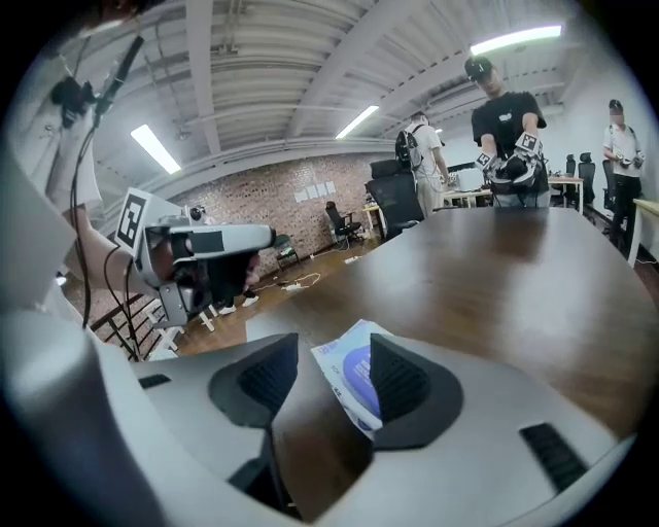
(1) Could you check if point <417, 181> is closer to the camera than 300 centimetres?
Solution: yes
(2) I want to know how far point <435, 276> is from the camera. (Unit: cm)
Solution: roughly 30.4 centimetres
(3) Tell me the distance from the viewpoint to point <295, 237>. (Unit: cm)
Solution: roughly 355.7 centimetres
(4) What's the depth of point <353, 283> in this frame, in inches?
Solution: roughly 15.6 inches
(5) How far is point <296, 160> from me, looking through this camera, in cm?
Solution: roughly 332.2 centimetres
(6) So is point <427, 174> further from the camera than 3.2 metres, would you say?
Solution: no
